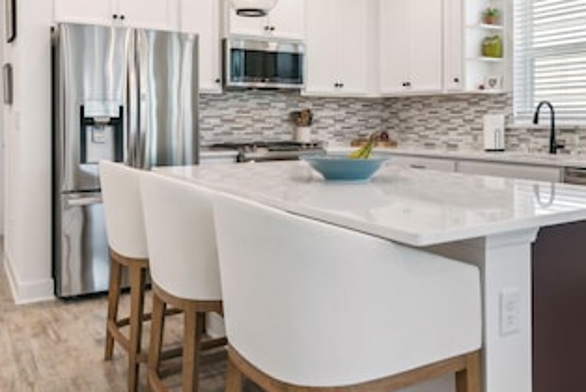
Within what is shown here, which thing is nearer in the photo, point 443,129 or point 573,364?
point 573,364

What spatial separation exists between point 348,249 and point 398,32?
13.8ft

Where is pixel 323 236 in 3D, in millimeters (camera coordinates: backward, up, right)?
(-1246, -80, 67)

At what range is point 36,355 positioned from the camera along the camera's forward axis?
3.04 m

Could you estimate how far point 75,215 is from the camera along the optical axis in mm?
3831

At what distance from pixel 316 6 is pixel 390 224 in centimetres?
407

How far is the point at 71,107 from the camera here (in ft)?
12.2

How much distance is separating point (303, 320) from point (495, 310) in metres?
0.53

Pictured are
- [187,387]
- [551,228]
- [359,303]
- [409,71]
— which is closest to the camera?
[359,303]

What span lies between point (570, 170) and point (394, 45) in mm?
2320

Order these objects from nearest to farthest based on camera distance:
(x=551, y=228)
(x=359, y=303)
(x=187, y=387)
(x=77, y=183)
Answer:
(x=359, y=303) < (x=551, y=228) < (x=187, y=387) < (x=77, y=183)

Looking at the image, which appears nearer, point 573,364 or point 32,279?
point 573,364

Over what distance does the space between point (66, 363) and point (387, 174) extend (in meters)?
1.73

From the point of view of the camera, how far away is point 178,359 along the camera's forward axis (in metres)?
2.75

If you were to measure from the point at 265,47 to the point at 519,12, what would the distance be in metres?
2.03

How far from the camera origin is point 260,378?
1.46m

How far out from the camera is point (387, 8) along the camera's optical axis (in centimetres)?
517

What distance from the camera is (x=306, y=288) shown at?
1282mm

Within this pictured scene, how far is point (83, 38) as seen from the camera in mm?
3708

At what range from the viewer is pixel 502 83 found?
451cm

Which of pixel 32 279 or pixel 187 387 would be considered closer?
pixel 187 387

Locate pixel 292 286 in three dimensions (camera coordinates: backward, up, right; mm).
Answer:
(-1304, -190, 2)

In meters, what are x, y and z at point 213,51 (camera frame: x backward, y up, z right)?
(-4.62, 1.15, -0.62)
